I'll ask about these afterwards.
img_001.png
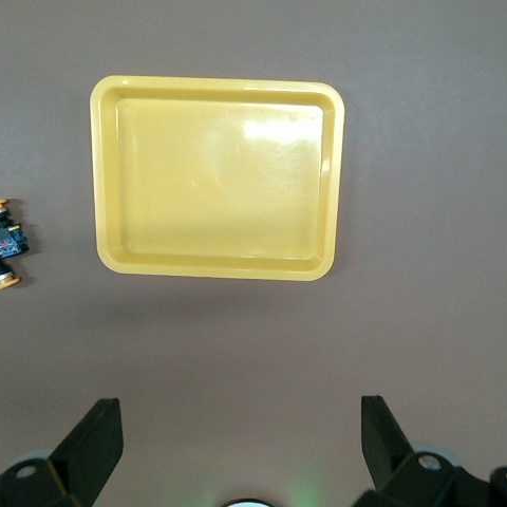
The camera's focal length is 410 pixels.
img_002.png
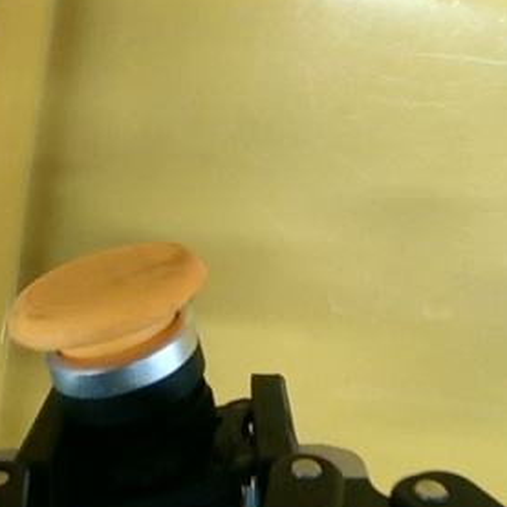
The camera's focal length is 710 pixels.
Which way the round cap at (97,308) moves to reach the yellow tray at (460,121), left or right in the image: right.
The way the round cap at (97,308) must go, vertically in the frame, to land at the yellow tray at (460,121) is up.
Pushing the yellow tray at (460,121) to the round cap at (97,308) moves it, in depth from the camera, closer
